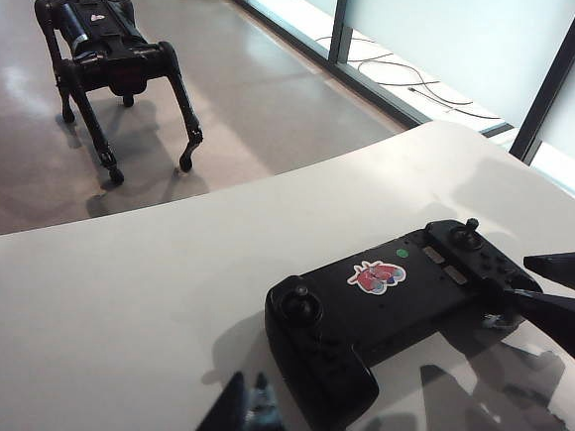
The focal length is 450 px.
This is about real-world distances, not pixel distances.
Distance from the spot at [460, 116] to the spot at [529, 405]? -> Looks like 1908 mm.
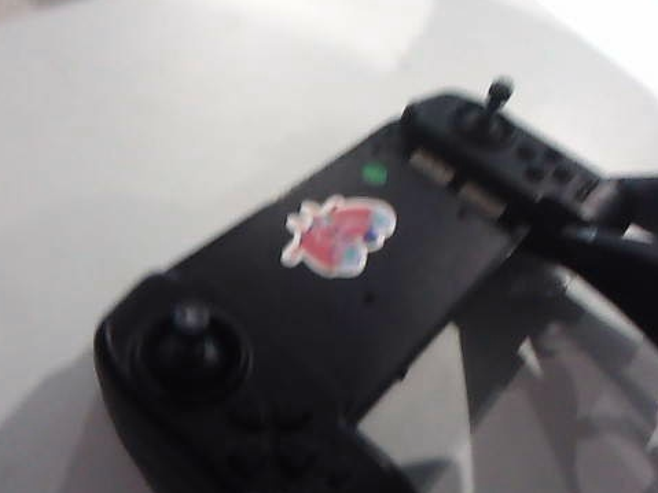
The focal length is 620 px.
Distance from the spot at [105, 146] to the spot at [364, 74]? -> Looks like 151 mm.
